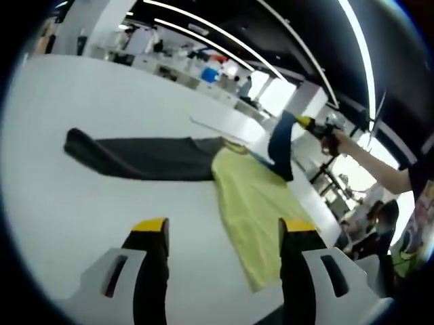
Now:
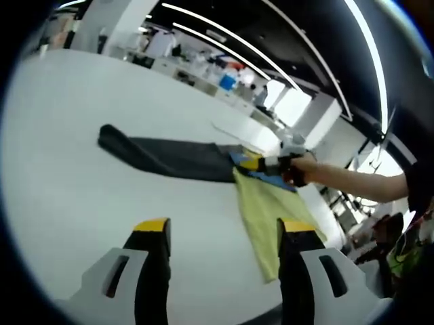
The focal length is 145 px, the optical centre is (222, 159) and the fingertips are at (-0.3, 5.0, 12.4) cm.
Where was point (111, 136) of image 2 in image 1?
[77, 140]
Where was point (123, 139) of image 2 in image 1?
[89, 143]
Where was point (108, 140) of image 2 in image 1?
[75, 145]
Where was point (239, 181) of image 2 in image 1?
[218, 178]
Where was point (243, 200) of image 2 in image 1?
[223, 199]
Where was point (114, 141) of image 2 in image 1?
[80, 146]
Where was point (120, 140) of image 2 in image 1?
[86, 144]
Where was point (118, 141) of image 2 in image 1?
[84, 146]
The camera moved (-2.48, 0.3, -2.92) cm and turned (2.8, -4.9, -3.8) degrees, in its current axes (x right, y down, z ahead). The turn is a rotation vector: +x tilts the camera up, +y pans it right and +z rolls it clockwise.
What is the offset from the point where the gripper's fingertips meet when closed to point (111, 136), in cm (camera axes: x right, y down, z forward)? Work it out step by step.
In image 1: (77, 140)
Lens distortion: too large to triangulate
Estimated depth ≈ 20.1 cm
Right of the camera ≈ -20.1 cm
Down from the camera ≈ -4.1 cm
Offset = (right, down, depth) - fingertips = (-20.1, -4.1, 20.1) - (-0.3, 5.0, 12.4) = (-19.8, -9.1, 7.7) cm
Between the fingers? no
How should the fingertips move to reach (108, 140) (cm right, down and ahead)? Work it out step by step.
In image 1: (75, 145)
Lens distortion: too large to triangulate
Estimated depth ≈ 19.4 cm
Right of the camera ≈ -20.1 cm
Down from the camera ≈ -3.3 cm
Offset = (right, down, depth) - fingertips = (-20.1, -3.3, 19.4) - (-0.3, 5.0, 12.4) = (-19.8, -8.3, 7.0) cm
Between the fingers? no
